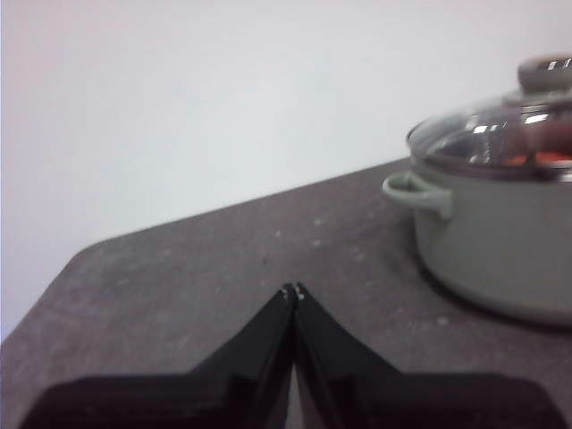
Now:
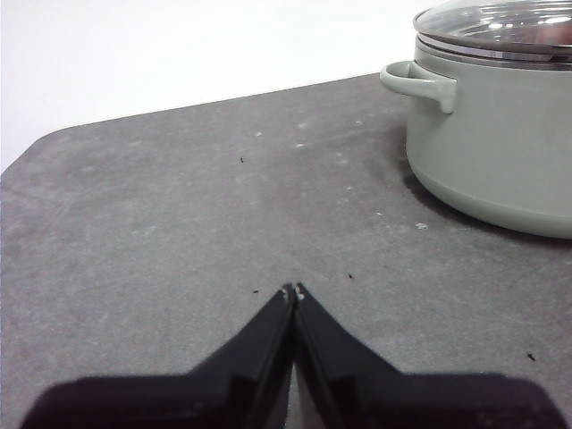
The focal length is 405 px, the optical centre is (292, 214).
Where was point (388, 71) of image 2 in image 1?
[389, 184]
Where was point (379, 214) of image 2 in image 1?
[400, 311]
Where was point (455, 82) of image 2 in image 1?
[451, 193]
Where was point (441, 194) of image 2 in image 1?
[456, 289]
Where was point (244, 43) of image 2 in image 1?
[259, 151]
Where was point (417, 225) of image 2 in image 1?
[439, 320]
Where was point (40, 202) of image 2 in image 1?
[81, 319]
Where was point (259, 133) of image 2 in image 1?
[279, 233]
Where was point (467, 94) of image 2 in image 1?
[463, 202]
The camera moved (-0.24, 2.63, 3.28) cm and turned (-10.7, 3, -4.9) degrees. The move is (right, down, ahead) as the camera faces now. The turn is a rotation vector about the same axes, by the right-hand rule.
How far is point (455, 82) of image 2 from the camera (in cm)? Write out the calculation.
Match in image 1: (451, 193)
Lens distortion: small
Corrected for the turn = (451, 193) rotated by (10.7, -3, 4.9) degrees = (435, 130)
Disparity in y = 130 - 82 = 48 px
Pixels from centre = 130 - 214 = -84 px
Depth = (focal length * move down - pixels from centre * move ahead) / disparity = (405 * 2.63 - (-84) * 3.28) / 48 = (1065.15 - (-275.52)) / 48 = 1340.67 / 48 = 27.9 cm
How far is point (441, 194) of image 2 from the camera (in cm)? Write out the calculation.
Match in image 1: (456, 289)
Lens distortion: small
Corrected for the turn = (456, 289) rotated by (10.7, -3, 4.9) degrees = (425, 224)
Disparity in y = 224 - 194 = 30 px
Pixels from centre = 224 - 214 = 10 px
Depth = (focal length * move down - pixels from centre * move ahead) / disparity = (405 * 2.63 - 10 * 3.28) / 30 = (1065.15 - 32.8) / 30 = 1032.35 / 30 = 34.4 cm
